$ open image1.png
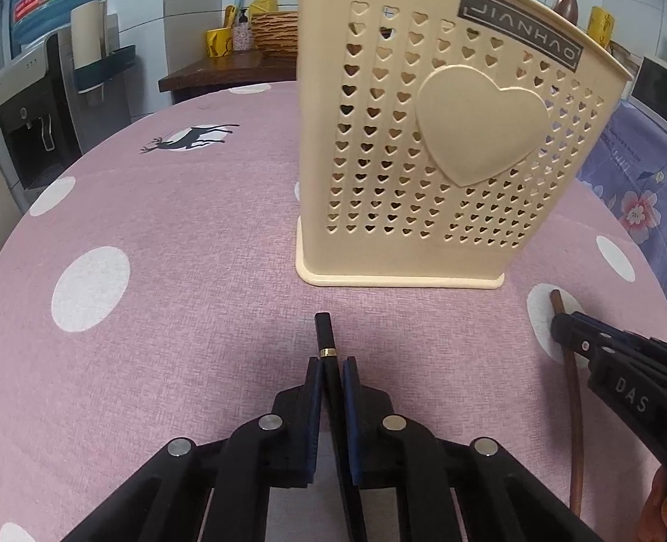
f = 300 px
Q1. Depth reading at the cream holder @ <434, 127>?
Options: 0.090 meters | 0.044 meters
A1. 0.090 meters

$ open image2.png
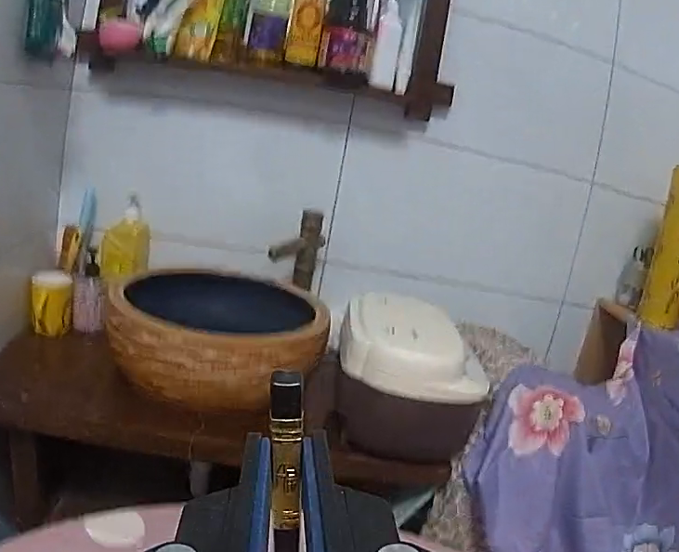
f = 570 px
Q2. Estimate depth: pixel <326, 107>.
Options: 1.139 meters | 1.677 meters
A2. 1.139 meters

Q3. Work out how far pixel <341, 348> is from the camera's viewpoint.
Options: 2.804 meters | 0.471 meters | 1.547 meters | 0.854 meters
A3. 0.854 meters

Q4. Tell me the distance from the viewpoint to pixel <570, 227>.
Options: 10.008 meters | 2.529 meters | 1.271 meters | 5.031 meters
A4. 1.271 meters

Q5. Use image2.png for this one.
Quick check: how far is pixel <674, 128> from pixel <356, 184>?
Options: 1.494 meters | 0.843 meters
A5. 0.843 meters

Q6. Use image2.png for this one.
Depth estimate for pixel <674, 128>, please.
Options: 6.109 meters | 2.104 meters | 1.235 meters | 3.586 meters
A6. 1.235 meters

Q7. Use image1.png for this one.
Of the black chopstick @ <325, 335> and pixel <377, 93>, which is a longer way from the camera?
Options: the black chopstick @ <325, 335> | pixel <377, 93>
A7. the black chopstick @ <325, 335>

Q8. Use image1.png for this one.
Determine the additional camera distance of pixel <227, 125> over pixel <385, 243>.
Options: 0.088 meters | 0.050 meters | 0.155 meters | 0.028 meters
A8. 0.155 meters

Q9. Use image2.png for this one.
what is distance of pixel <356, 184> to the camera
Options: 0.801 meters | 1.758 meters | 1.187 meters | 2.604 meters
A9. 1.187 meters

